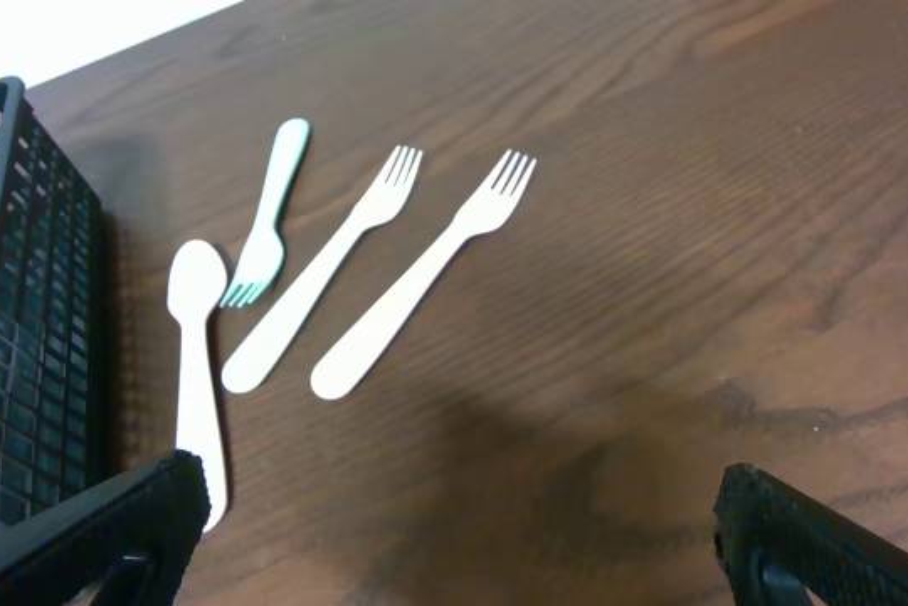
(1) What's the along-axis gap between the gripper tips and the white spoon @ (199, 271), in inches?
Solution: 8.3 in
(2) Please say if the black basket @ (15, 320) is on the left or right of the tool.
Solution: left
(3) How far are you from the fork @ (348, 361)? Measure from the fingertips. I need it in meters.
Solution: 0.166 m
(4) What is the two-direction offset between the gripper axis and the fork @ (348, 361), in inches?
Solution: 2.0 in to the left / 2.3 in down
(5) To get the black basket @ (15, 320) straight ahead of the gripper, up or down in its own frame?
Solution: down
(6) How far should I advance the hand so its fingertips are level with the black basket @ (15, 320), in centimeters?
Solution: 12.6 cm
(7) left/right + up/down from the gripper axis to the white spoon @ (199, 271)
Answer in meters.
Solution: 0.146 m to the left / 0.040 m down
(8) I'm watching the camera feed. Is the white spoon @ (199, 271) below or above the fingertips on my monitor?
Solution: above
